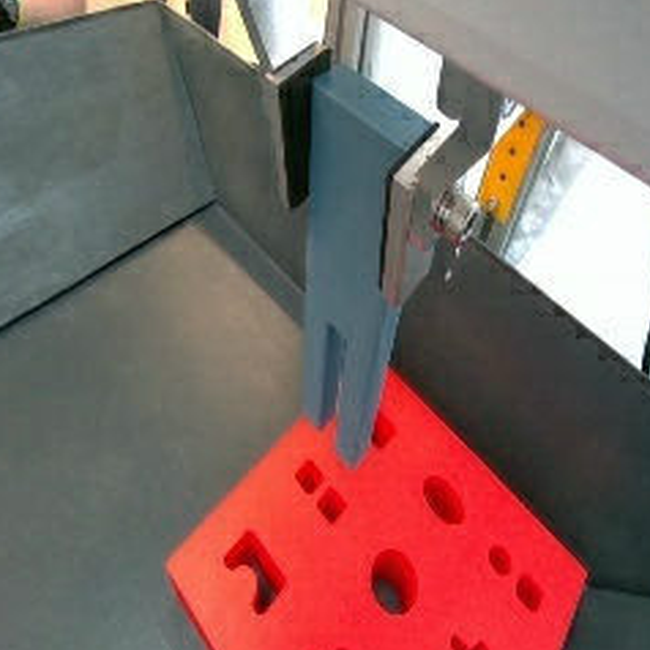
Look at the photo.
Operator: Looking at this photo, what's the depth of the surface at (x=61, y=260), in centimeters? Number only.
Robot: 46.9
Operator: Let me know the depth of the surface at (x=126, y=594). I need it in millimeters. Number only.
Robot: 330
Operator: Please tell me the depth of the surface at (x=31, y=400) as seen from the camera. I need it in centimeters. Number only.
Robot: 40.3
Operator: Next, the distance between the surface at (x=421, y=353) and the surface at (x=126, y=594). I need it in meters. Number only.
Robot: 0.303
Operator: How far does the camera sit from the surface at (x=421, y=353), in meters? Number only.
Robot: 0.432
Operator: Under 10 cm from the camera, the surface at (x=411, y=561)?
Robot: no
